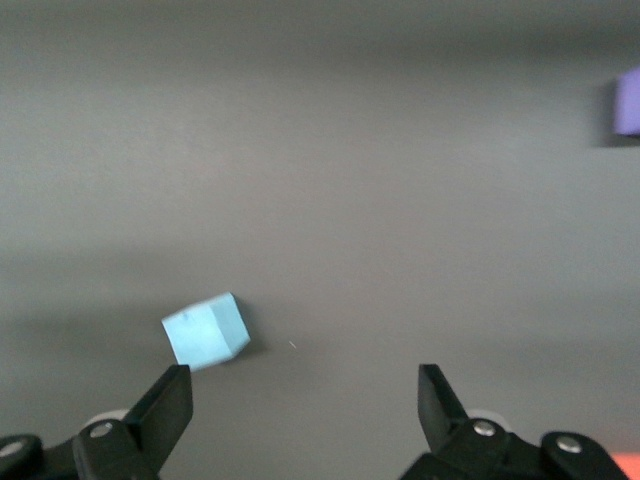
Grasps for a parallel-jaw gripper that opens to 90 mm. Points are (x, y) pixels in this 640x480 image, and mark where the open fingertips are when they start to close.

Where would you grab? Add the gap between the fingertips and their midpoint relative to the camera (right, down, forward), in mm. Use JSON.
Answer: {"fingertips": [[180, 299], [232, 360]], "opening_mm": 89, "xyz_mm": [-130, 100, 434]}

